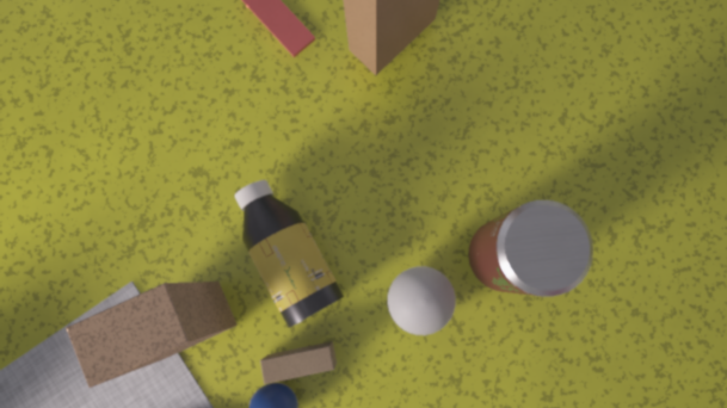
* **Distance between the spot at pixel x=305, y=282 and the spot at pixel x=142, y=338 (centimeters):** 12.5
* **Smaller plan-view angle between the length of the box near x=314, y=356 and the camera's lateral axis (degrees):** 11
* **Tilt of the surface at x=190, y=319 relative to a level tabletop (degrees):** 90
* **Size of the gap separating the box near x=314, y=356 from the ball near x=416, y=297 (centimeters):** 5.7
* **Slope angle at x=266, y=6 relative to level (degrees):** 0
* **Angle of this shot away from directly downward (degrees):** 8
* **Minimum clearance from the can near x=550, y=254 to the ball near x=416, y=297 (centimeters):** 2.5
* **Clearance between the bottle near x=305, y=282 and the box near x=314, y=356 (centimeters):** 2.0
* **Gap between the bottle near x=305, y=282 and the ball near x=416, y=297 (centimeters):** 3.7
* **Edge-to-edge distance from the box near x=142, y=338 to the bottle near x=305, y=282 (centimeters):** 4.0
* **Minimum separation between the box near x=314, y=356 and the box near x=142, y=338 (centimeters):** 3.7
